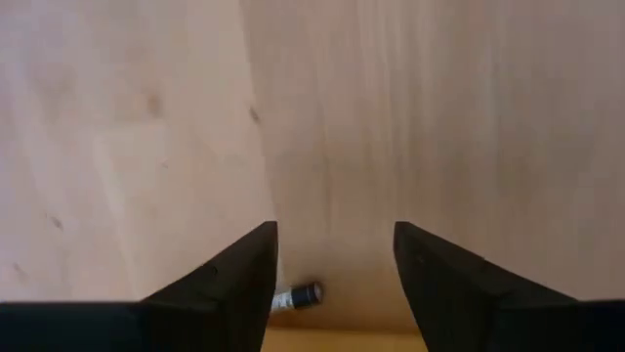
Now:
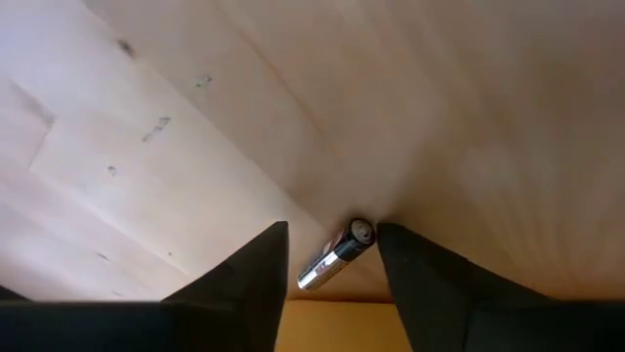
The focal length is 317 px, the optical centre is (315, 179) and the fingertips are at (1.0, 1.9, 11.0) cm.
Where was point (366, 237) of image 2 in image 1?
[319, 295]
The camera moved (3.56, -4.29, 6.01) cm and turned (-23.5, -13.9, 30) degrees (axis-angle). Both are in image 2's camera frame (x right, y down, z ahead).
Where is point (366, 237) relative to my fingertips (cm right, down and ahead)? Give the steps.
In image 1: (319, 295)
Lens distortion: small
Corrected for the turn = (319, 295) rotated by (23.5, 13.9, -30) degrees = (417, 130)
Shift in y = 130 - 237 = -107 px
Pixels from centre = 130 - 179 = -49 px
Depth = (focal length * move down - pixels from centre * move ahead) / shift = (317 * (-4.29) - (-49) * 6.01) / (-107) = (-1359.93 - (-294.49)) / (-107) = -1065.44 / (-107) = 10.0 cm
Right of the camera = (x - centre x) * depth / focal length = (366 - 315) * 10.0 / 317 = 1.6 cm
Down from the camera = (y - centre y) * depth / focal length = (237 - 179) * 10.0 / 317 = 1.8 cm
Offset = (right, down, depth) - fingertips = (1.6, 1.8, 10.0) - (1.0, 1.9, 11.0) = (0.6, -0.1, -1.0) cm
Would closing now pinch that exact spot? yes
